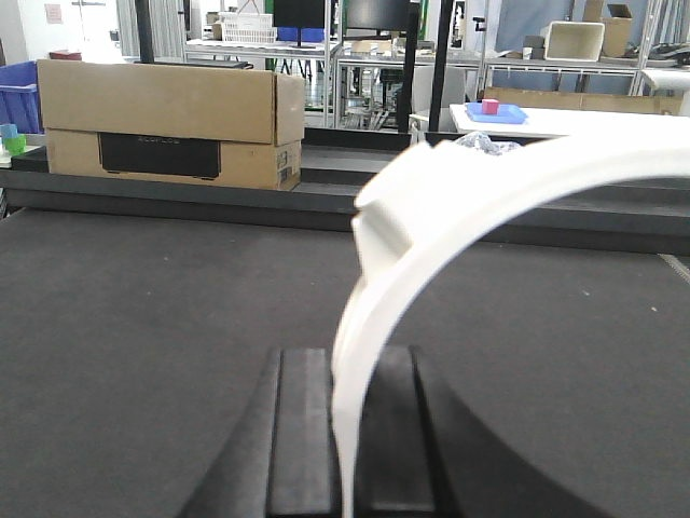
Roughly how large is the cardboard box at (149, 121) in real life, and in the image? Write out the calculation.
Real span ≈ 50.0 cm
Opposite edges: (43, 115), (303, 132)
Span in pixels = √((303 - 43)² + (132 - 115)²) = 261 px
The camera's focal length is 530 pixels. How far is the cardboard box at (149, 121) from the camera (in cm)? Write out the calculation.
Depth = focal length × real span / span in pixels = 530 × 50.0 / 261 = 101.5 cm
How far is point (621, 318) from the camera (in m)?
0.77
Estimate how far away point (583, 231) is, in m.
0.96
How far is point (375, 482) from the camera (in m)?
0.07
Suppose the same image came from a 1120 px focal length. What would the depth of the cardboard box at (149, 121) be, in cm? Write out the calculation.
Depth = focal length × real span / span in pixels = 1120 × 50.0 / 261 = 214.6 cm
